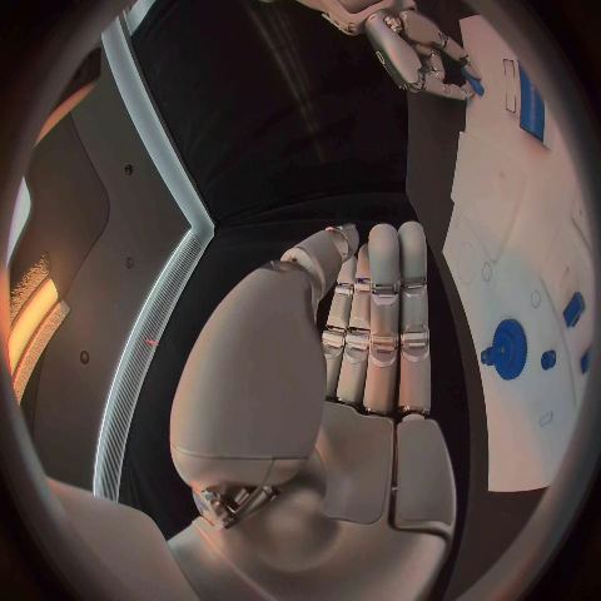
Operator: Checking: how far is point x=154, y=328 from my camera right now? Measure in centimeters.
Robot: Roughly 145.6 centimeters.
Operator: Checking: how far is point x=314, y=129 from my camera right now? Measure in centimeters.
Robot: Roughly 96.9 centimeters.
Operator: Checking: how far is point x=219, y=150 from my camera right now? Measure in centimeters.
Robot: Roughly 142.3 centimeters.
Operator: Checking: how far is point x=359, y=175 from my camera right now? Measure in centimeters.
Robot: Roughly 105.2 centimeters.
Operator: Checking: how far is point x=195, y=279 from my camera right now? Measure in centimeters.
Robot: Roughly 172.5 centimeters.
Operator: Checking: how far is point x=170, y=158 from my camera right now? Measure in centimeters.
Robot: Roughly 157.0 centimeters.
